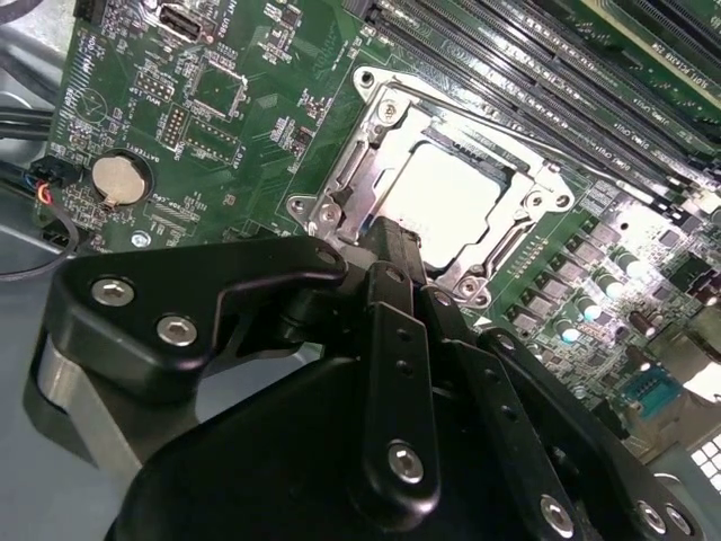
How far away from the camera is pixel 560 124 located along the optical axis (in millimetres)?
170

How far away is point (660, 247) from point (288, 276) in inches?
7.16

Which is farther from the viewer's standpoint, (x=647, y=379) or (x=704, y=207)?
(x=647, y=379)

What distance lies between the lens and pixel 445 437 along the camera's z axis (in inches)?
3.18

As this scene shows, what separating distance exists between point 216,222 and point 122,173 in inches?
1.59

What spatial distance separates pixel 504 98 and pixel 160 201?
14.3 centimetres

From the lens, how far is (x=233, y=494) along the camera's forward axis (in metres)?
0.06

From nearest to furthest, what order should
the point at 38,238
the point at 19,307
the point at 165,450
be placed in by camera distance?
the point at 165,450 < the point at 19,307 < the point at 38,238

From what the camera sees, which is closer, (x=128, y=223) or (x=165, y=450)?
(x=165, y=450)

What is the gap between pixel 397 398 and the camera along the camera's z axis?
0.07m

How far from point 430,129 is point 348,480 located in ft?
0.45

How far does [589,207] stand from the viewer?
7.44 inches

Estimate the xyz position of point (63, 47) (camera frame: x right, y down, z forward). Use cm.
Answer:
(-11.4, -8.5, 17.0)

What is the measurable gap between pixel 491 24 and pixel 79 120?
0.16 m

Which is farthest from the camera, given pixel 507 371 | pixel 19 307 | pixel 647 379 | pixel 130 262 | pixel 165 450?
pixel 647 379

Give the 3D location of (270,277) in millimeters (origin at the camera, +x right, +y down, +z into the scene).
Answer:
(-19, 2, 94)

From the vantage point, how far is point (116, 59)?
159mm

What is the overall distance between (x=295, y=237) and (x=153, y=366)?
0.177 ft

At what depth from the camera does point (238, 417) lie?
0.219 ft

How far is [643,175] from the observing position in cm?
18.0

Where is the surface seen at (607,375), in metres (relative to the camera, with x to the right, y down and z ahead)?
(0.132, 0.057, 0.234)

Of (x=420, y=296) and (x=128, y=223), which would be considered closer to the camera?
(x=420, y=296)

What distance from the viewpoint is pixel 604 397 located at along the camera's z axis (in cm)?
24.3
